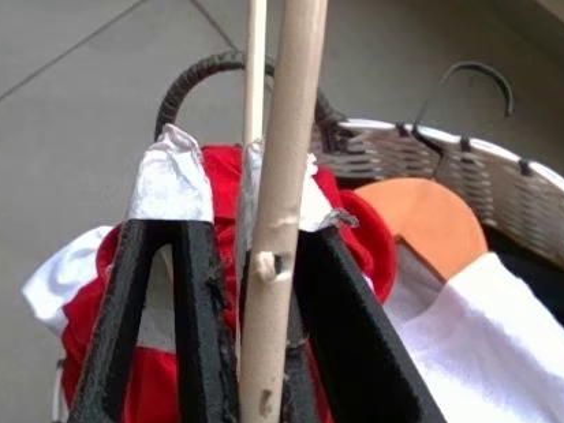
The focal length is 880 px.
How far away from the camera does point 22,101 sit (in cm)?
114.5

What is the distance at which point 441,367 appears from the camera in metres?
0.51

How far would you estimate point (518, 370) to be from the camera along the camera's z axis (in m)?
0.48

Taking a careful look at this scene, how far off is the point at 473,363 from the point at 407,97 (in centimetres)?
54.5

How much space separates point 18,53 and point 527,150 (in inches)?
26.63

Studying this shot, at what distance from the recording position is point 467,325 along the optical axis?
500 millimetres

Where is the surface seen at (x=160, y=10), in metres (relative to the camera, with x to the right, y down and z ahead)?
(-0.161, -0.266, 1.155)

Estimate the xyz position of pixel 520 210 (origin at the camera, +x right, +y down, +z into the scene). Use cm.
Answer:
(14.3, -0.1, 57.0)

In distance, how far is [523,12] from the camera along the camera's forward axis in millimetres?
964

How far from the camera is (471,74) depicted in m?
0.99

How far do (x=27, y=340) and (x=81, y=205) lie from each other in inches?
6.79

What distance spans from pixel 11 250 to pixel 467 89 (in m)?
0.55

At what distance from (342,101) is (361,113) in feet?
0.10

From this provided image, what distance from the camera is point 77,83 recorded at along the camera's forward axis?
1133 mm

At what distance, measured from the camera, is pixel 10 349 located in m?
0.97

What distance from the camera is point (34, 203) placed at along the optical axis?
1057 mm

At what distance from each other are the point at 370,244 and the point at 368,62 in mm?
549

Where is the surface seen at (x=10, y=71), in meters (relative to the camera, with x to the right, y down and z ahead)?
(-0.372, -0.193, 1.174)
